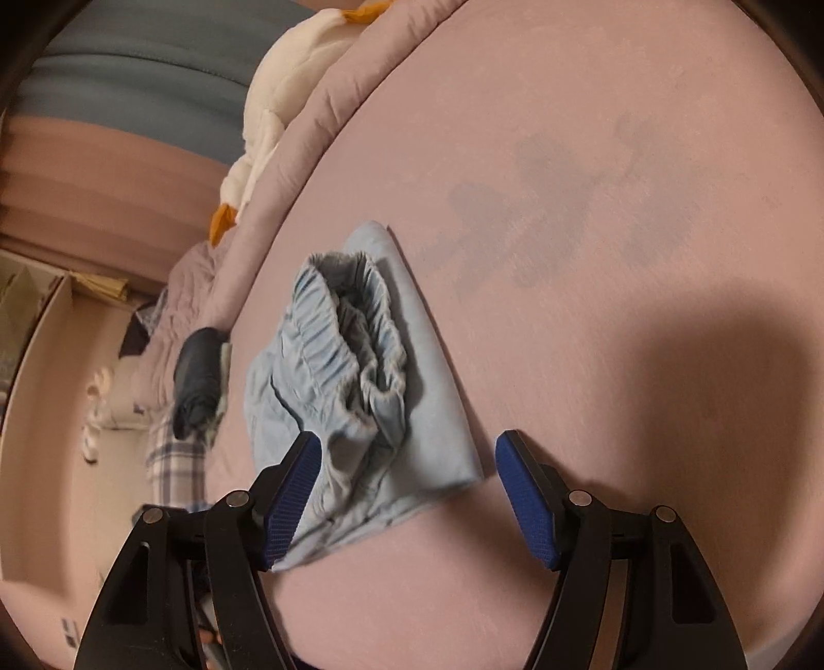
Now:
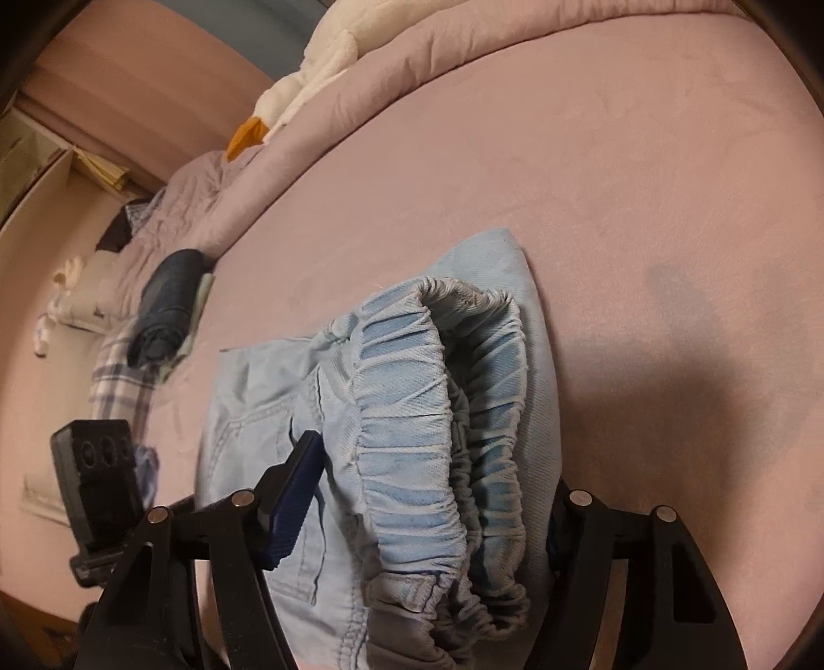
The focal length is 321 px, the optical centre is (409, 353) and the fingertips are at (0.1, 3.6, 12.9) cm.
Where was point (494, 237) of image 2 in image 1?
[365, 228]
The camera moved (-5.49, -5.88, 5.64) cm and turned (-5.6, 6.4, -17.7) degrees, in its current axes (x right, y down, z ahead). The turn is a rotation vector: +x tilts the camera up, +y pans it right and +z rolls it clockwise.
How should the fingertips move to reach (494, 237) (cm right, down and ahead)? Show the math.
Same point in image 1: (365, 228)
Lens distortion: small
With the camera's turn undone = (365, 228) rotated by (5.6, -6.4, 17.7) degrees = (373, 175)
Shift in x = 373 - 494 = -121 px
Pixels from centre = 373 - 409 = -36 px
Depth = (focal length * move right - pixels from centre * move ahead) / shift = (321 * (-5.49) - (-36) * 5.64) / (-121) = (-1762.29 - (-203.04)) / (-121) = -1559.25 / (-121) = 12.9 cm
Right of the camera ≈ 3.7 cm
Down from the camera ≈ -5.0 cm
Offset = (right, down, depth) - fingertips = (3.7, -5.0, 12.9) - (0.1, 3.6, 12.9) = (3.6, -8.6, 0.0) cm
Between the fingers? no
